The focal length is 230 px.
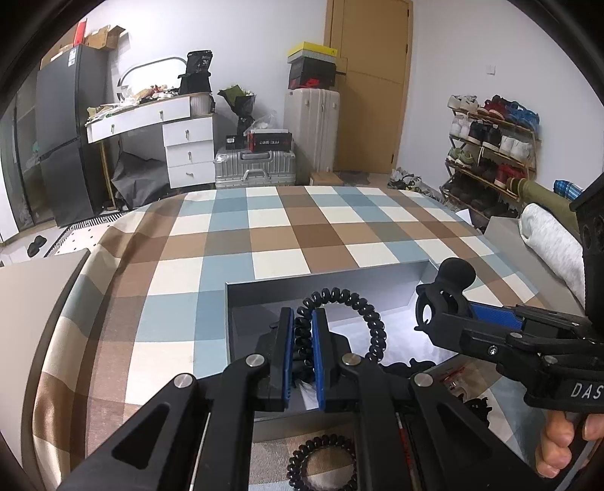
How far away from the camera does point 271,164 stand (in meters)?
1.238

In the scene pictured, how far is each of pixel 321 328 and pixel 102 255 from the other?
28.6cm

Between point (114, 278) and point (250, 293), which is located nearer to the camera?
point (250, 293)

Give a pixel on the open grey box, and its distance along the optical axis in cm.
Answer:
(324, 281), 17.5 cm

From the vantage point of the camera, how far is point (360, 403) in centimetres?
5.8

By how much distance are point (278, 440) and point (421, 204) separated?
1.782 ft

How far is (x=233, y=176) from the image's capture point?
1.222 m

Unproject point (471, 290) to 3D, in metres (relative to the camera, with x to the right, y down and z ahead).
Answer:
(0.235, 0.044, 0.258)

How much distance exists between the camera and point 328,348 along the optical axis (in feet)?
0.280

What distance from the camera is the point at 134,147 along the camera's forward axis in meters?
1.412

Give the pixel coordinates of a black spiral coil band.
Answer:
[372,324]

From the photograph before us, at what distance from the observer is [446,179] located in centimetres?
156.2

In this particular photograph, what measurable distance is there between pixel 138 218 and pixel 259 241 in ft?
0.720

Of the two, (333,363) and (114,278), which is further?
(114,278)

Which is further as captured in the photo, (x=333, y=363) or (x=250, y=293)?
(x=250, y=293)

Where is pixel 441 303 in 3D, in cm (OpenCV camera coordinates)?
(7.6, 2.5, 10.9)

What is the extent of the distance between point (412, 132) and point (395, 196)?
187.3cm

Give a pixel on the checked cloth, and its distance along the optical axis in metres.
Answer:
[264, 234], 0.327 metres

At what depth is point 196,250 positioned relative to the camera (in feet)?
0.939

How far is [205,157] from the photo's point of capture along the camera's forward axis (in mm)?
1325
